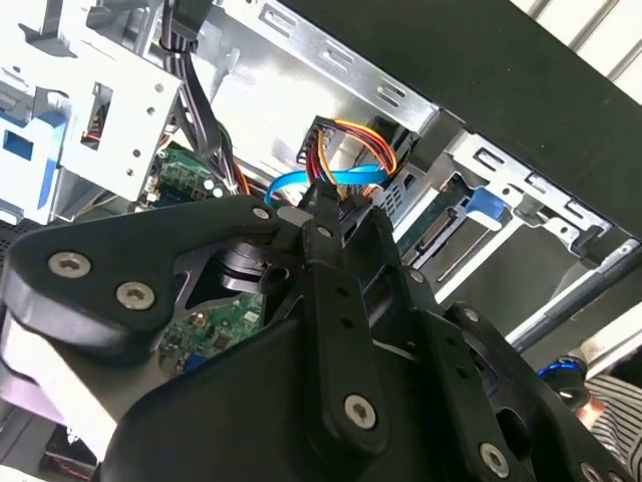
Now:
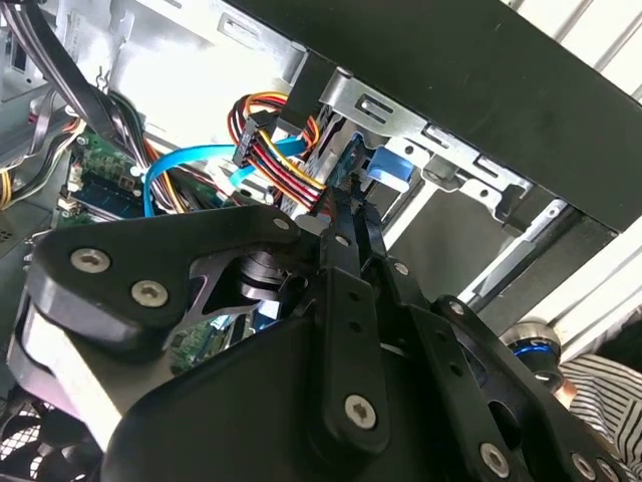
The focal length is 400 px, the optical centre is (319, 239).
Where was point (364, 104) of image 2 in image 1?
[480, 155]
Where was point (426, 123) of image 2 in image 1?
[530, 172]
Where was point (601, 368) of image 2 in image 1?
[616, 389]
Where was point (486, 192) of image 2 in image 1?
[565, 229]
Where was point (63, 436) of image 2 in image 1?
hidden
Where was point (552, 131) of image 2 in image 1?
[638, 184]
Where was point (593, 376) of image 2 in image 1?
[608, 396]
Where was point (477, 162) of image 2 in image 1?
[568, 205]
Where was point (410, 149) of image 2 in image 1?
[507, 190]
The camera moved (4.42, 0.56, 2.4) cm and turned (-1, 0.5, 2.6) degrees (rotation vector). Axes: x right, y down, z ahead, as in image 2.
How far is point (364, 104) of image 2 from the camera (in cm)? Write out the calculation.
Match in image 1: (480, 155)
Lens distortion: small
Corrected for the turn = (480, 155) rotated by (1, -0.5, -2.6) degrees = (472, 141)
Shift in x = 472 - 364 = 108 px
Pixels from centre = 472 - 319 = 153 px
Depth = (focal length * move right - pixels from centre * move ahead) / shift = (400 * 4.42 - 153 * 2.4) / 108 = (1768 - 367.2) / 108 = 1400.8 / 108 = 13.0 cm
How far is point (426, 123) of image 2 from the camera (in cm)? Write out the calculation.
Match in image 1: (530, 172)
Lens distortion: small
Corrected for the turn = (530, 172) rotated by (1, -0.5, -2.6) degrees = (523, 156)
Shift in x = 523 - 426 = 97 px
Pixels from centre = 523 - 319 = 204 px
Depth = (focal length * move right - pixels from centre * move ahead) / shift = (400 * 4.42 - 204 * 2.4) / 97 = (1768 - 489.6) / 97 = 1278.4 / 97 = 13.2 cm
